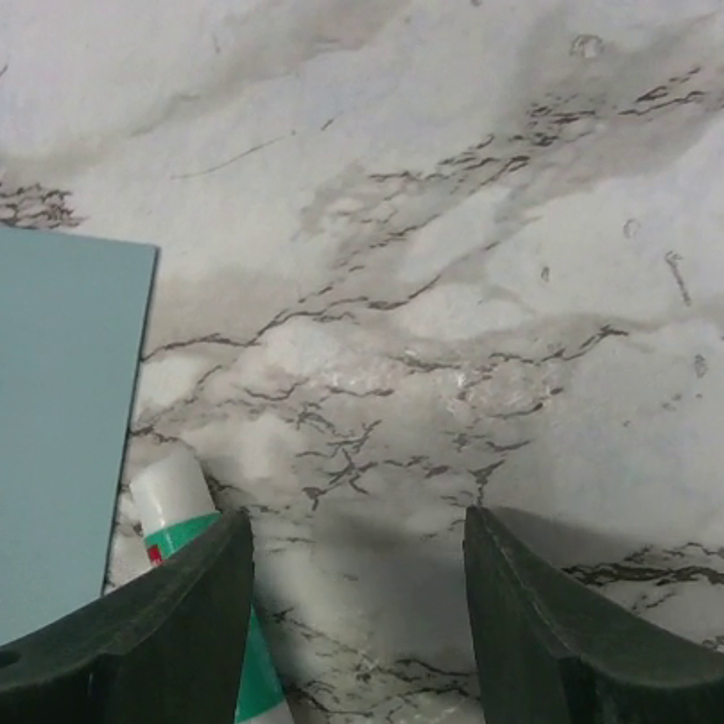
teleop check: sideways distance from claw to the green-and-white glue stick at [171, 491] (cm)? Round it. 4 centimeters to the left.
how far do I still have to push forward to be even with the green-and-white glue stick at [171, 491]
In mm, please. 16 millimeters.
